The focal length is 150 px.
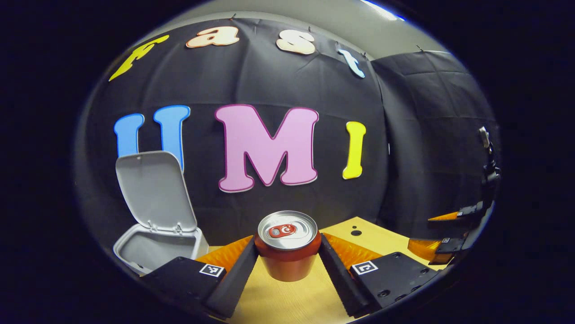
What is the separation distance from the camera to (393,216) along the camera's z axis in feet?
2.20

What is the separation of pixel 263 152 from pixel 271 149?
0.03m

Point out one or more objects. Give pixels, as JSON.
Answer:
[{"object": "open bin", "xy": [154, 245]}]

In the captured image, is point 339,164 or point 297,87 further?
point 339,164

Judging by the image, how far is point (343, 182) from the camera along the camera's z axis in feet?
2.06

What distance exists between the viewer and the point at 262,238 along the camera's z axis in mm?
104

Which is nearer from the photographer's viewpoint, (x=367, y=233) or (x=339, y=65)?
(x=339, y=65)

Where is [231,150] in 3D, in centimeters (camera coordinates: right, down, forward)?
(-17.5, -5.8, 42.0)

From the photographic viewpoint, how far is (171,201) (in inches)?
8.45

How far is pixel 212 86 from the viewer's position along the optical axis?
0.34 m

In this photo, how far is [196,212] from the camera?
0.42 meters

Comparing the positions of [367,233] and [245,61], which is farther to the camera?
[367,233]

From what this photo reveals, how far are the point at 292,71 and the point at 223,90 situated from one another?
10.14 inches

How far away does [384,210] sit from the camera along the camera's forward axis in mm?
758

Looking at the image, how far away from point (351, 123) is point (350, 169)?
0.787ft

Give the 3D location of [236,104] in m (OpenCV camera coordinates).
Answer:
(-0.156, -0.216, 0.386)

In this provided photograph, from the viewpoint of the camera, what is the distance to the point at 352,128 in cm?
56.3

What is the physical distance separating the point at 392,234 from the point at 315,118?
695mm
